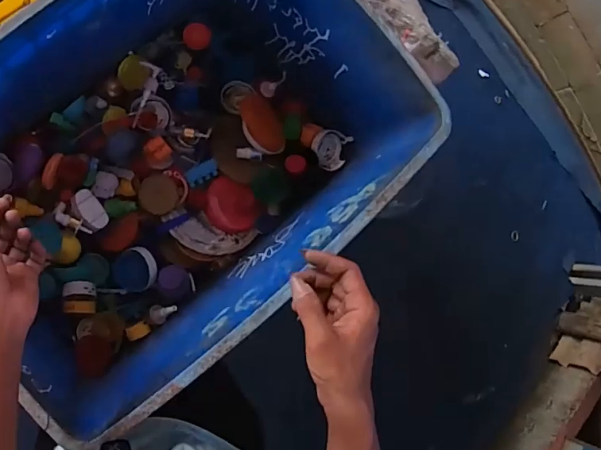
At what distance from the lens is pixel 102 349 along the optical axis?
683mm

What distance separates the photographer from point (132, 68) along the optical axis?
777 millimetres

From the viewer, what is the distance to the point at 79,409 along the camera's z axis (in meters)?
0.49

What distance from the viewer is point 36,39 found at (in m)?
0.48

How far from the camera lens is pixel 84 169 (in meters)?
0.70

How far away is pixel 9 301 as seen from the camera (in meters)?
0.35

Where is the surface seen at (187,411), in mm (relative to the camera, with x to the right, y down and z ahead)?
(-370, 663, 1613)

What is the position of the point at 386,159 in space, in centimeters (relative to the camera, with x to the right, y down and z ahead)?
(12.8, -9.3, 69.8)

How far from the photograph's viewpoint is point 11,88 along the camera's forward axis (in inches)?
20.54

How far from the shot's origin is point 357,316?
396 mm

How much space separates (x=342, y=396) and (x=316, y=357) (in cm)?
4.1

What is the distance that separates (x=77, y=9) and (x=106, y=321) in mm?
482

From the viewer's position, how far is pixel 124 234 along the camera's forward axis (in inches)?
29.11

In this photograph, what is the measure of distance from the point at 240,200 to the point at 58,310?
357mm

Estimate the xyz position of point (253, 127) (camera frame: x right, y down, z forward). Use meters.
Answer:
(-0.073, -0.160, 0.796)
